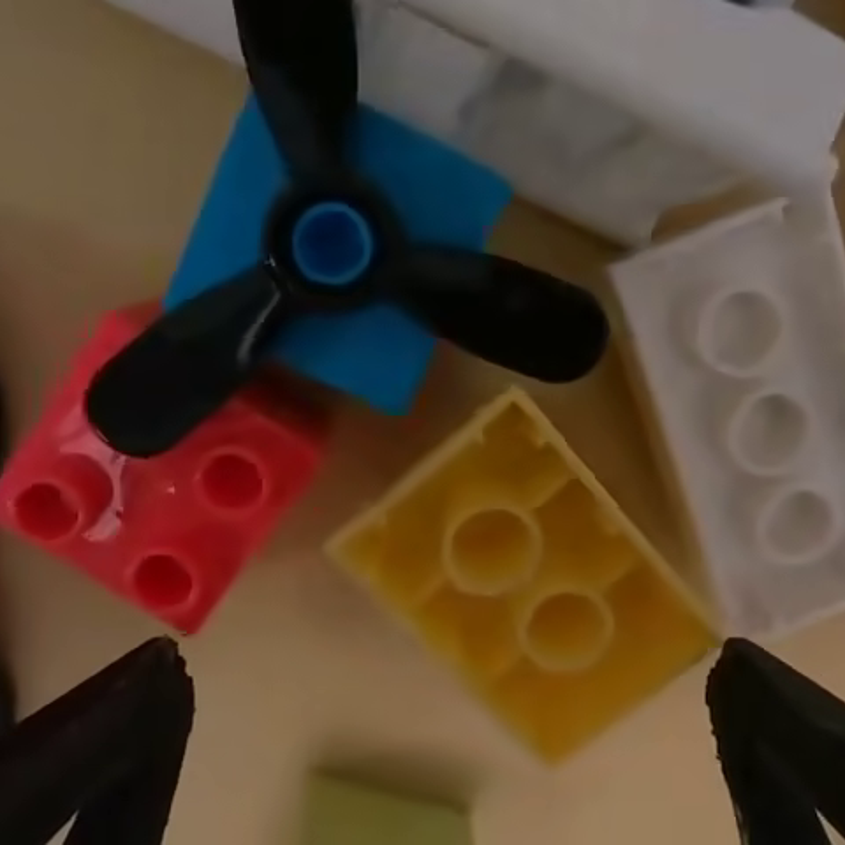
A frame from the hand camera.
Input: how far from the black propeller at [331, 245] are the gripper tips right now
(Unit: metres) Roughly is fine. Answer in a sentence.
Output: Measured at the fingertips, my distance to the black propeller at [331, 245] is 0.06 m.
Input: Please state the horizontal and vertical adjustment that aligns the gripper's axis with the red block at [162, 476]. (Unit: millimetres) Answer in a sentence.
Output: In the end effector's frame, pointing the fingers straight at the red block at [162, 476] calls for a shift of 36 mm left and 28 mm up.
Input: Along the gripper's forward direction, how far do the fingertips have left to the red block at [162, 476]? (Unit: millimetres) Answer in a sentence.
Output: The fingertips would come level with the red block at [162, 476] after a forward move of 7 mm.
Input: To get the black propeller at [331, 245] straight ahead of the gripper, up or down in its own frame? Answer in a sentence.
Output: In the end effector's frame, the vertical direction toward the black propeller at [331, 245] is up.
